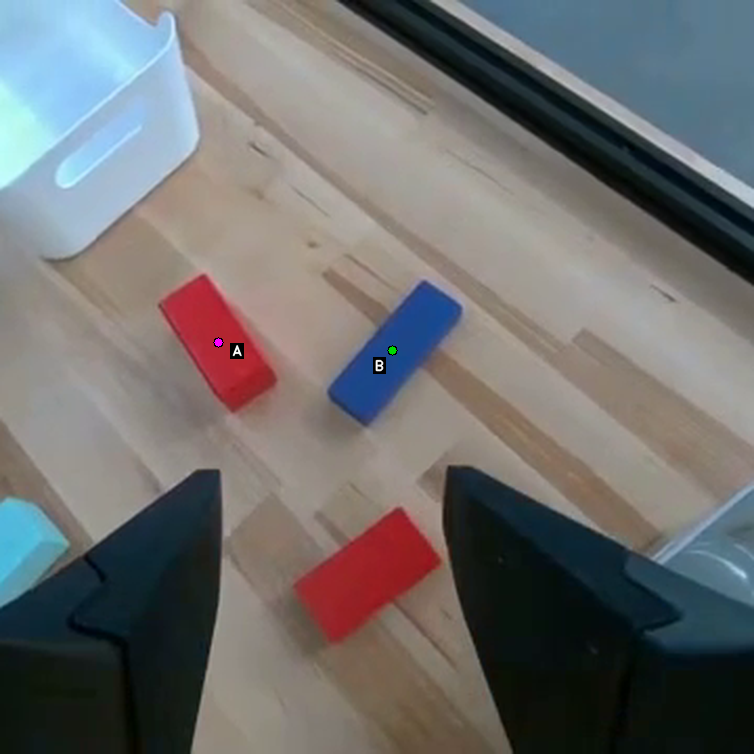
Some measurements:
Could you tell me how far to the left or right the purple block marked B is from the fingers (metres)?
right 0.04
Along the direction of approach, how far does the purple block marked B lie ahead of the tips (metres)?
0.22
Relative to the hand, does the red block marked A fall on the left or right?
left
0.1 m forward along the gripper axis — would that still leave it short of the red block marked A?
yes
